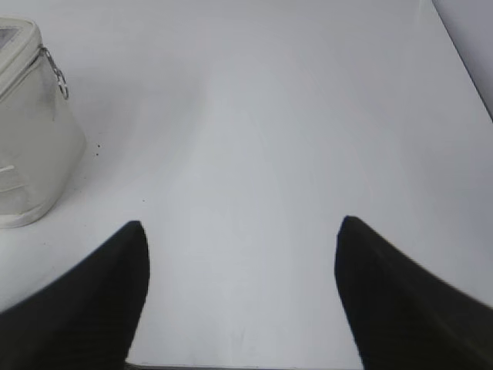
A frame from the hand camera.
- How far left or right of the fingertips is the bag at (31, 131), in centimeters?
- 18.2 cm left.
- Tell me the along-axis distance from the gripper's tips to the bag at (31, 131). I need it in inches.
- 8.8 in.
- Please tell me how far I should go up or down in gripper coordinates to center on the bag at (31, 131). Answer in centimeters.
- 3.3 cm down.
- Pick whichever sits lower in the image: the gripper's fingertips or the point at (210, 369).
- The point at (210, 369).
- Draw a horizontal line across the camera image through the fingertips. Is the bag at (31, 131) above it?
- Yes.
